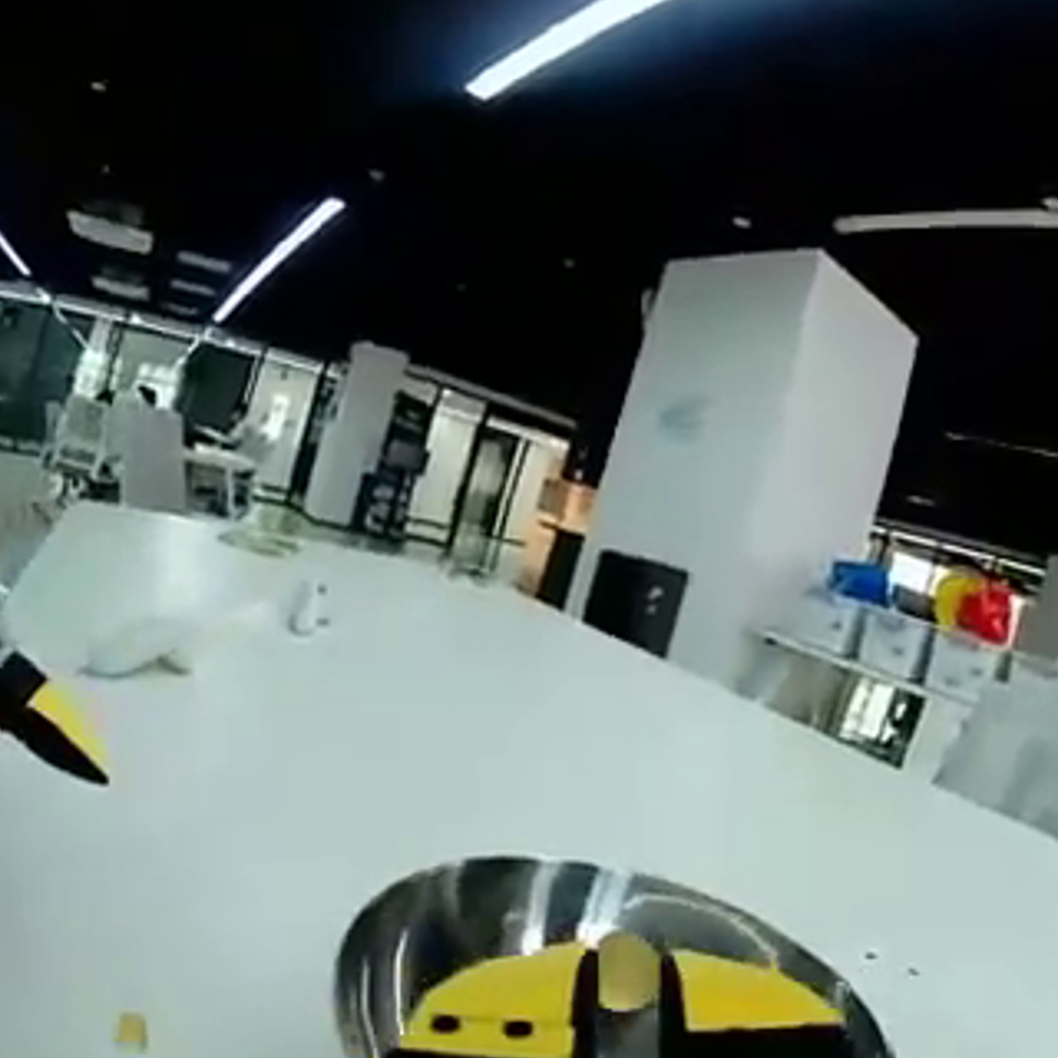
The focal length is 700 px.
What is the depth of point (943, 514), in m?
6.064
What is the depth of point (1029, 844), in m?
0.786
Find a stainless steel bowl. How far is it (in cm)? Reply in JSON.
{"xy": [447, 917], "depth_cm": 25.6}
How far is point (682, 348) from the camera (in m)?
3.366
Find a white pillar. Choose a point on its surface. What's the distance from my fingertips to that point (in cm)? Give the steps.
Where the fingertips would meet: at (676, 900), depth ≈ 12.8 cm
White pillar: at (758, 428), depth ≈ 295.0 cm
Ahead = object depth - fingertip depth = 295.0 - 12.8 = 282.2 cm
Right of the fingertips ≈ 60.7 cm
Down from the fingertips ≈ -88.2 cm
Total distance = √(ahead² + right² + down²) = √(282.2² + 60.7² + (-88.2)²) = 301.8 cm
